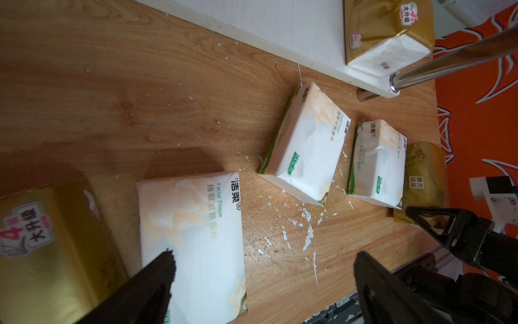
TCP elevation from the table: 13.9 cm
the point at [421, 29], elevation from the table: 14.0 cm
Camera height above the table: 22.6 cm
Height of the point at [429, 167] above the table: 7.3 cm
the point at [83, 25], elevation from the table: 0.0 cm
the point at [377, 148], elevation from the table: 4.9 cm
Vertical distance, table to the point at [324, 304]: 0.0 cm
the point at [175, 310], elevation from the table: 5.5 cm
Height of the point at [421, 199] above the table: 6.3 cm
